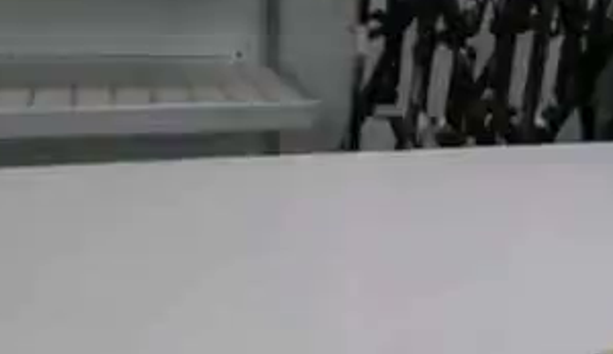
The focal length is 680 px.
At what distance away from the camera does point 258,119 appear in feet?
3.367

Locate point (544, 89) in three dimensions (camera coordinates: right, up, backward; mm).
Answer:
(511, 186, -1471)

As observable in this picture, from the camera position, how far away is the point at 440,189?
1.790 feet

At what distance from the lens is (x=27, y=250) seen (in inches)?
15.86

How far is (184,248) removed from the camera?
41.7 centimetres

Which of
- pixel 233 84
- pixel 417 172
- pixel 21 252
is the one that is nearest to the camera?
pixel 21 252

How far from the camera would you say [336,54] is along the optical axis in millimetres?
1004

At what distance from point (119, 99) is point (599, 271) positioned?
78.3 centimetres

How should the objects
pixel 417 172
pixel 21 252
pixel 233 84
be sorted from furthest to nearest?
pixel 233 84
pixel 417 172
pixel 21 252

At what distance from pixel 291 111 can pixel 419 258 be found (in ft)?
2.074

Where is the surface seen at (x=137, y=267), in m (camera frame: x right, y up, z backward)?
(-0.098, -0.053, -0.391)

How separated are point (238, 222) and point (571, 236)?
233mm

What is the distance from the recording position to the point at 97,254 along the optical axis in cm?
40.2

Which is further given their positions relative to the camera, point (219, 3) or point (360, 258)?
point (219, 3)

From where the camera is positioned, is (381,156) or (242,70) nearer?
(381,156)

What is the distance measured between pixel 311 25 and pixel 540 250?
745 mm

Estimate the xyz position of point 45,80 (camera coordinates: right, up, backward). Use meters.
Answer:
(-0.421, 0.153, -1.119)

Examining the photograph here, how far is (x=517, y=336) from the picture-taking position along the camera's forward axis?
13.37 inches

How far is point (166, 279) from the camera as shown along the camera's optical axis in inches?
14.91

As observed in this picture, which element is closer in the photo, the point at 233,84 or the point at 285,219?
the point at 285,219

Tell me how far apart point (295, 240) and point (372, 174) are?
153 millimetres

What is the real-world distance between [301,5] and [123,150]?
46.5cm

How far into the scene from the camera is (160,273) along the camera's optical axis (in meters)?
0.384
